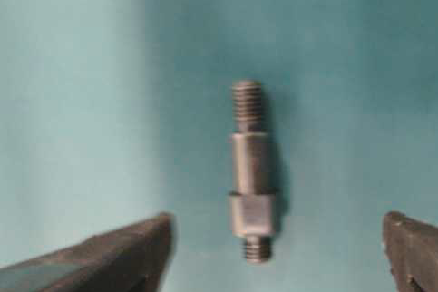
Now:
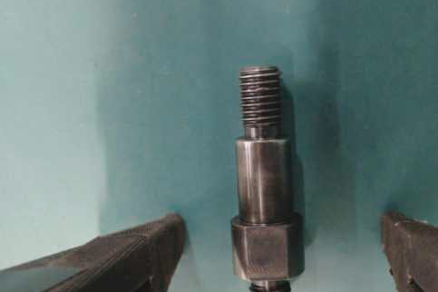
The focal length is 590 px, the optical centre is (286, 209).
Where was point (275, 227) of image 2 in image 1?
[261, 196]
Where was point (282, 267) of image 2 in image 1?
[267, 227]
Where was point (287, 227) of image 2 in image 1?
[270, 196]
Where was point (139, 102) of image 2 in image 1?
[159, 106]
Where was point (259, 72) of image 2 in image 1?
[246, 85]
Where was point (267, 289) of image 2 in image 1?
[255, 243]
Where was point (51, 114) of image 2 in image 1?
[95, 117]
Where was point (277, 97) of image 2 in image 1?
[261, 103]
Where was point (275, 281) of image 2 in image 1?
[262, 237]
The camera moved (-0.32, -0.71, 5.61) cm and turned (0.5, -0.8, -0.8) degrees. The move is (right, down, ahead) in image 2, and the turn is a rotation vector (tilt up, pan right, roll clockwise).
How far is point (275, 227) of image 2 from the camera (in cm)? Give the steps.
Same point in image 1: (261, 196)
Lens distortion: small
Corrected for the turn = (261, 196) rotated by (-0.5, 0.8, 0.8) degrees = (269, 201)
Disparity in y = 201 − 227 = -26 px
Pixels from centre = 201 − 209 = -8 px
Depth = (focal length × move down − pixels from centre × move ahead) ÷ disparity = (590 × (-0.71) − (-8) × 5.61) ÷ (-26) = (-418.9 − (-44.88)) ÷ (-26) = -374.02 ÷ (-26) = 14.4 cm
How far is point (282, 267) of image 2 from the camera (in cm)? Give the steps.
Same point in image 1: (267, 227)
Lens distortion: small
Corrected for the turn = (267, 227) rotated by (-0.5, 0.8, 0.8) degrees = (275, 232)
Disparity in y = 232 − 267 = -35 px
Pixels from centre = 232 − 209 = 23 px
Depth = (focal length × move down − pixels from centre × move ahead) ÷ disparity = (590 × (-0.71) − 23 × 5.61) ÷ (-35) = (-418.9 − 129.03) ÷ (-35) = -547.93 ÷ (-35) = 15.7 cm
